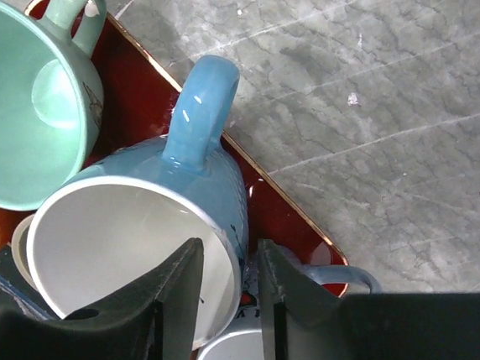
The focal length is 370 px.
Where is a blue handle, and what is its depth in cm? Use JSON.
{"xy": [203, 106], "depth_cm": 12.2}
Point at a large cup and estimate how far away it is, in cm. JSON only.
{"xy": [0, 88], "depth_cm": 19.7}
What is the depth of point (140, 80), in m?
0.207
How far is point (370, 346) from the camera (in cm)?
3.1
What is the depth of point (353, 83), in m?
0.196
